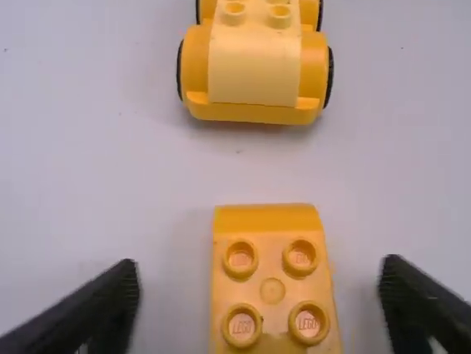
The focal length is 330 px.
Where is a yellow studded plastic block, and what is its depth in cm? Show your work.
Pixel: (272, 306)
Edges: (212, 279), (330, 279)
Apparent size = 330 - 212 = 118 px
Real size ≈ 3.1 cm
Distance from the camera = focal length * real size / apparent size = 330 * 3.1 / 118 = 8.7 cm
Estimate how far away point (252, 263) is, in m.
0.085
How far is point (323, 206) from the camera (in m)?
0.121
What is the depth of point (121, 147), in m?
0.133
